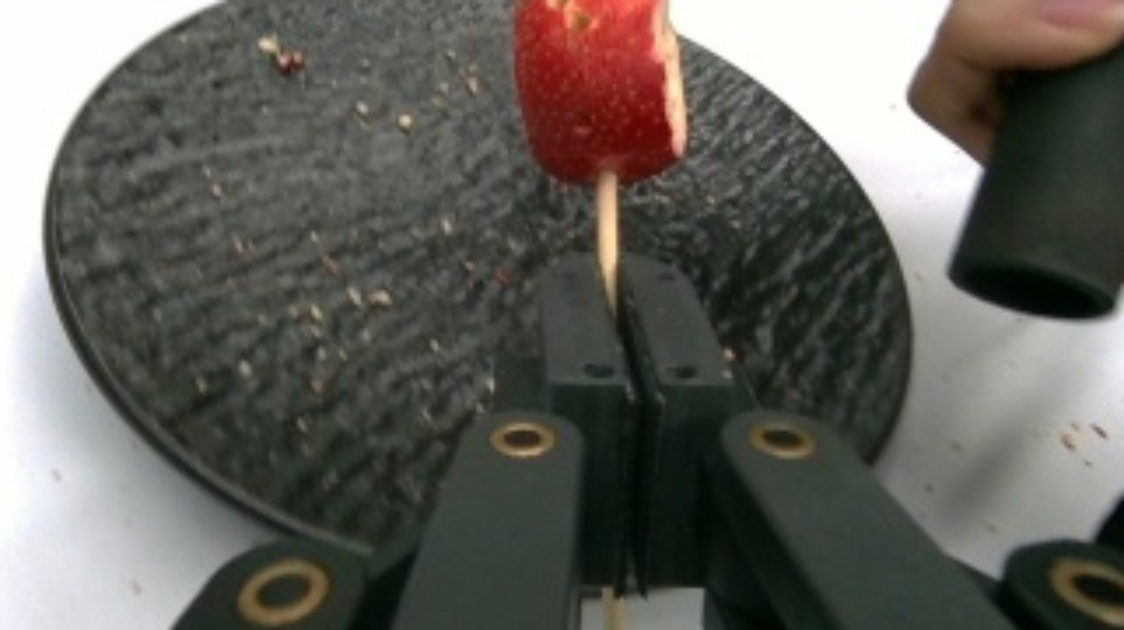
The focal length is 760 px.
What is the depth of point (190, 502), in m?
0.144
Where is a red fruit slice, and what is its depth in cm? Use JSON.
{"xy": [597, 75], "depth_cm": 9.2}
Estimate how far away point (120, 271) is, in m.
0.152
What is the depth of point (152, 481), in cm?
14.5
